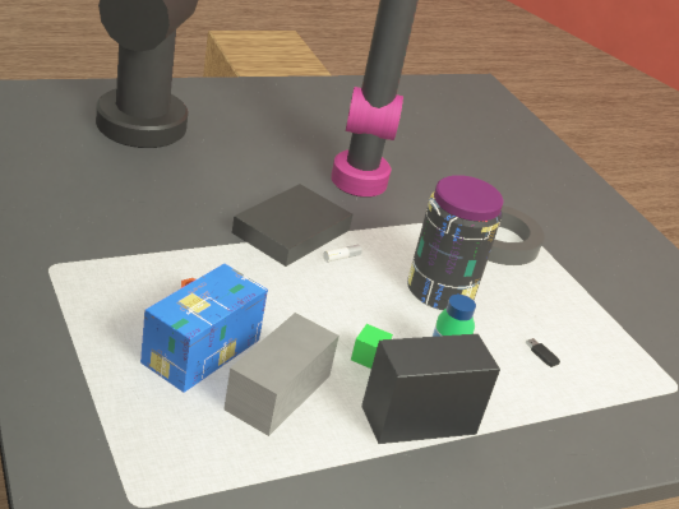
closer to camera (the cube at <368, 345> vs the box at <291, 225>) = the cube
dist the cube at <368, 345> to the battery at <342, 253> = 0.20 metres
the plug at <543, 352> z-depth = 1.16 metres
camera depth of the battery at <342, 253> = 1.25 metres
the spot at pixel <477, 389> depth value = 0.99 metres
